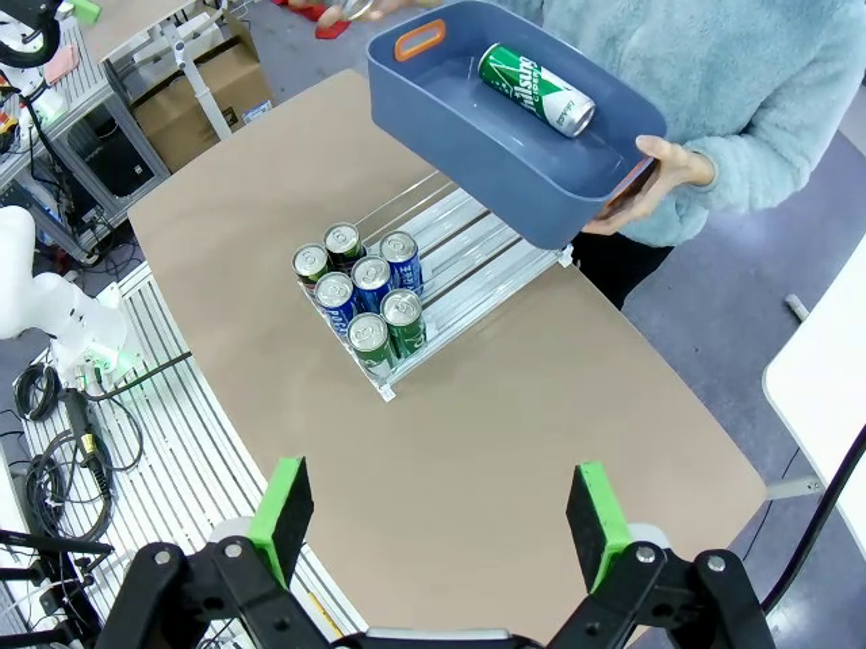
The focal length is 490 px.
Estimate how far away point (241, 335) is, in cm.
76.5
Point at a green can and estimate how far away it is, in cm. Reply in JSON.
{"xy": [506, 70], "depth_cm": 48.7}
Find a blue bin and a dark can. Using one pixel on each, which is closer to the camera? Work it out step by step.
Blue bin: at (563, 168), depth ~ 50.0 cm
Dark can: at (334, 290), depth ~ 62.4 cm
Comparison: 50.0 < 62.4
Answer: blue bin
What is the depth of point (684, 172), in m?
0.45
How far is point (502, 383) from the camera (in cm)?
71.5
